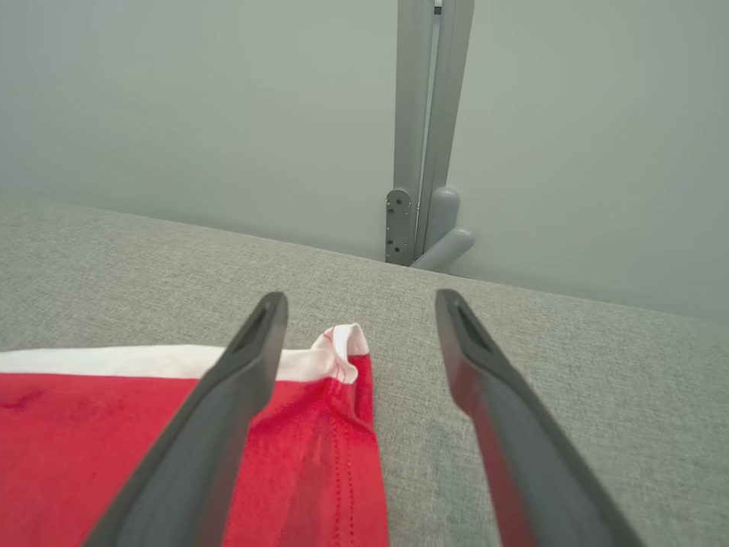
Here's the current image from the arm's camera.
[request] How far is the bare pale wall @ (621, 114) from where the picture was taken? Reply in plain English.
[reply] Close to 39.9 centimeters.
[request] I'd like the distance from the camera to point (217, 213). Reply in plain English.
[reply] It's about 66.6 centimeters away.
[request] depth of point (638, 252)
Reply in plain English.
[reply] About 50.4 centimeters.
[request] Tell which is farther away: point (404, 369) or point (17, 260). Reply in plain English.
[reply] Point (17, 260) is further away.
